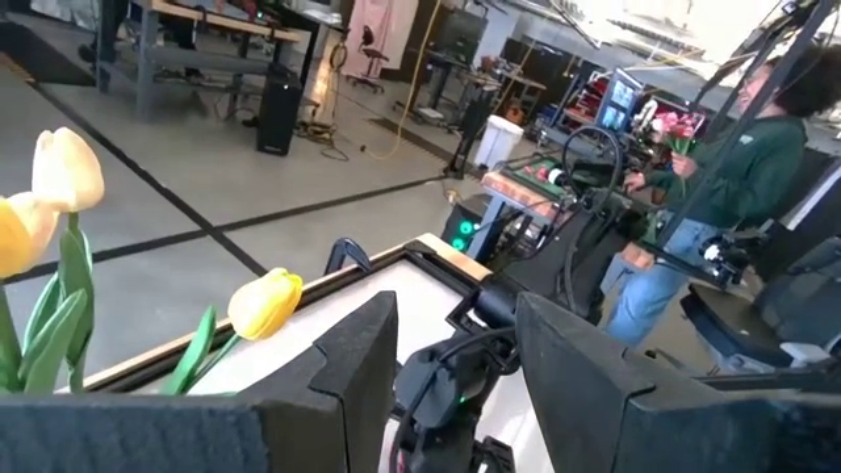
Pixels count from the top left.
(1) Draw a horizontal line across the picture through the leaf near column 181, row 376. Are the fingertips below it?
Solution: no
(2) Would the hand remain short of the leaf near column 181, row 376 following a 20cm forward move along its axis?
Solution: no
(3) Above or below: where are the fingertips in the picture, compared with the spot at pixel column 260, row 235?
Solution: below
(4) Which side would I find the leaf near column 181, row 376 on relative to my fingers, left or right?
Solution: left
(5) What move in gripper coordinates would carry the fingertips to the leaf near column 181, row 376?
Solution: left: 15.6cm, then down: 10.9cm, then forward: 11.4cm
